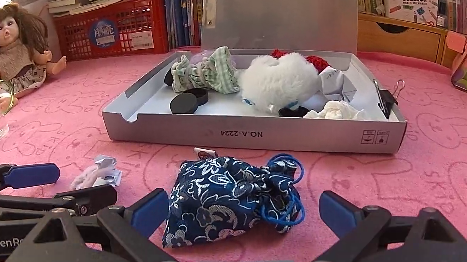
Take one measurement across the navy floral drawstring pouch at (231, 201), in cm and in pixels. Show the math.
Actual size ≈ 4.9 cm
Opposite edges: (226, 156), (236, 235)
Size in pixels = sqrt((236 - 226)^2 + (235 - 156)^2) = 80 px
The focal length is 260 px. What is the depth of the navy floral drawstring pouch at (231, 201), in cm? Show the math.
Distance from the camera = focal length * actual size / size in pixels = 260 * 4.9 / 80 = 15.9 cm
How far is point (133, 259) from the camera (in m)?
0.060
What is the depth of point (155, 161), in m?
0.231
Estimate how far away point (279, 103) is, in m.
0.276
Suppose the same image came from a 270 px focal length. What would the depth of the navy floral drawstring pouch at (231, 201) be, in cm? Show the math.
Distance from the camera = focal length * actual size / size in pixels = 270 * 4.9 / 80 = 16.5 cm
